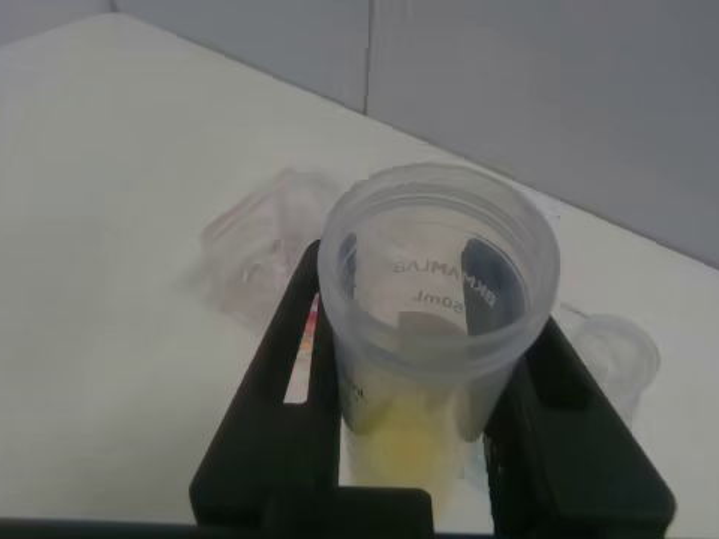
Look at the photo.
From the viewpoint of this photo, the spot at column 184, row 428 is 28.3 centimetres away.
Measured from the camera, the spot at column 354, row 65 sits behind the spot at column 66, row 502 by 21.2 centimetres.
A string stretched from the spot at column 77, row 136 to the spot at column 510, row 175 would measure 41.2 centimetres.
The camera depth at the spot at column 581, row 328 is 33.4 centimetres.
Measured from the camera, the spot at column 77, row 136 is 47.1 centimetres away.
The range from the camera to the spot at column 99, row 81 is 54.2 centimetres.
